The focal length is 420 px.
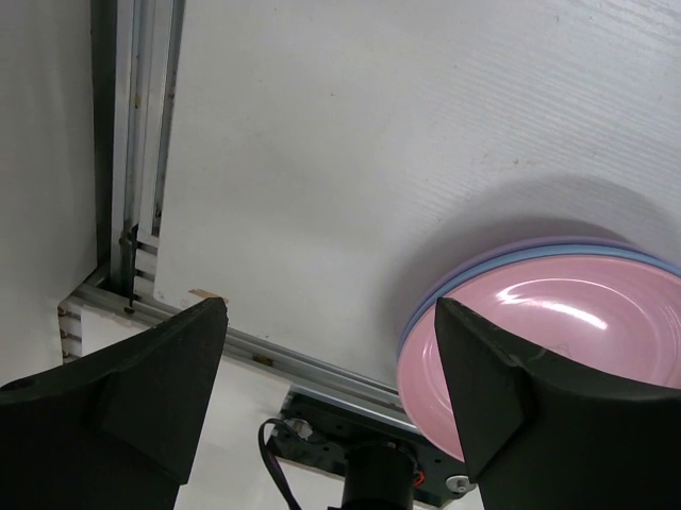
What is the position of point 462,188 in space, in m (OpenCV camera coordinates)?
(0.070, -0.043, 0.246)

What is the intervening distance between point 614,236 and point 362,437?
26.8cm

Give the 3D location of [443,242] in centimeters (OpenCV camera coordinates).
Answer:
(6.4, -1.2, 26.8)

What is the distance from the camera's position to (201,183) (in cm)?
27.2

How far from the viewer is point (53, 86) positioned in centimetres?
26.3

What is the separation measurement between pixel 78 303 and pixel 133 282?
5.3 cm

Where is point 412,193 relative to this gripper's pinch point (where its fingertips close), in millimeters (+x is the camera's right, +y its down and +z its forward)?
(48, -57, 104)

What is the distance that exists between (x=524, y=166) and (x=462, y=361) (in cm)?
16.0

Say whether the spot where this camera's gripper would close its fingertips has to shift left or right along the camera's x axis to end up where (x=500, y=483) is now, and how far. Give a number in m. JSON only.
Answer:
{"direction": "right", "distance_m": 0.039}

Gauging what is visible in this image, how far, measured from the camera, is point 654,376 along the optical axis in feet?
0.920

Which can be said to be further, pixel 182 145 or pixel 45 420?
pixel 182 145

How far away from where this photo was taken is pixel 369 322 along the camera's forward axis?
1.031 feet

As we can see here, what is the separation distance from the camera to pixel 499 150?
23.1 cm

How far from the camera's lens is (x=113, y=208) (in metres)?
0.348

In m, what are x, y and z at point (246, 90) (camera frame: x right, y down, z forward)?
(-0.055, -0.096, 0.234)

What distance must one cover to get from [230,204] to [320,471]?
0.311 meters

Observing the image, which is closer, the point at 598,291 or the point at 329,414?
the point at 598,291

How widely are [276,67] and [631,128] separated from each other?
0.190m

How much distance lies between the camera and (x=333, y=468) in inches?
16.88

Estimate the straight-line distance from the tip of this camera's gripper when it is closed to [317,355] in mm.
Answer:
204

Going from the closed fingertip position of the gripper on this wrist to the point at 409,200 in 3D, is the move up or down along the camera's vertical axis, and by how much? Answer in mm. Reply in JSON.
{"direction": "up", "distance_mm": 53}

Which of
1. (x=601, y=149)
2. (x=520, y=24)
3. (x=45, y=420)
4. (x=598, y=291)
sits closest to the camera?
(x=45, y=420)

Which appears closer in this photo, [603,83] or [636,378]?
[603,83]

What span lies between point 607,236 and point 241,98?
232 mm

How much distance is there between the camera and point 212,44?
0.734 feet

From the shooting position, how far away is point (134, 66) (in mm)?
280

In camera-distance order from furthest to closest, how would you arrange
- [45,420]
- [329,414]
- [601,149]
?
1. [329,414]
2. [601,149]
3. [45,420]
